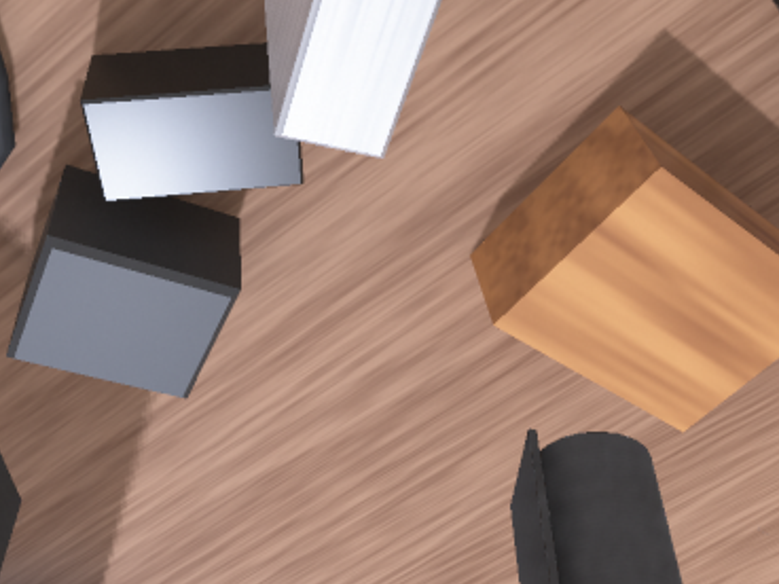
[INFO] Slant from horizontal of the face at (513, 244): 90°
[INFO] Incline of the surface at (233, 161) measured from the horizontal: 0°
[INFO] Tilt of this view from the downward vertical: 40°
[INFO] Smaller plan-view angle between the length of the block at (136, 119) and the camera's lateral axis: 1°
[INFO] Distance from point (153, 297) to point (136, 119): 3.2 cm
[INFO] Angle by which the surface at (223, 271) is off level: 90°
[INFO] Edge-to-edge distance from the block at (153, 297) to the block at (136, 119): 0.5 cm
